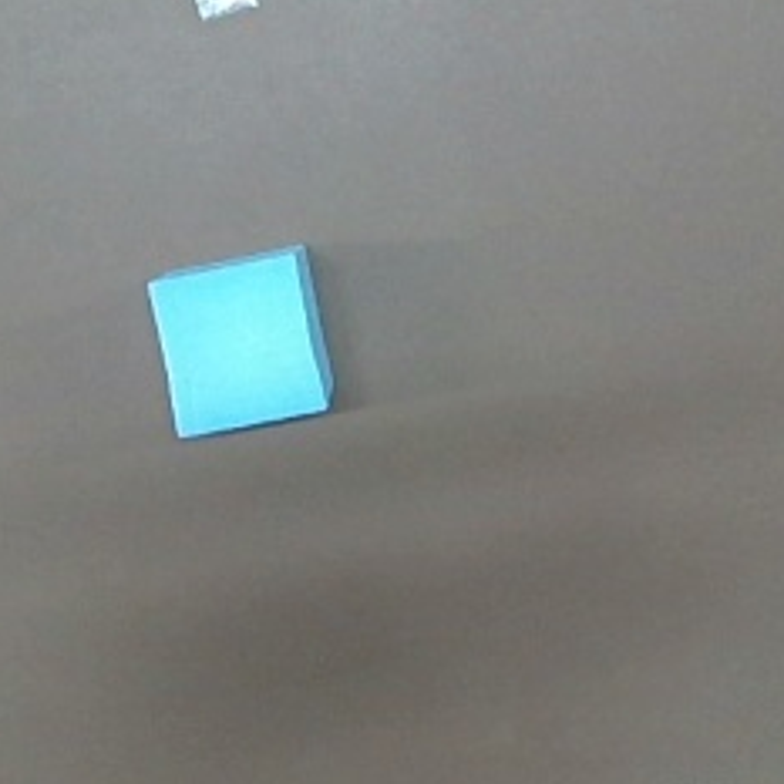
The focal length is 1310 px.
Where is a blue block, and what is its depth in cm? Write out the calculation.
Location: (237, 321)
Endpoints: (226, 264), (258, 422)
Size in the image = √((258 − 226)² + (422 − 264)²) = 161 px
True size ≈ 6.3 cm
Depth = focal length × true size ÷ size in the image = 1310 × 6.3 ÷ 161 = 51.3 cm
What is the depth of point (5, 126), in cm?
54.3
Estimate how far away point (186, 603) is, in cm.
57.2
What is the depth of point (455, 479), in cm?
56.5
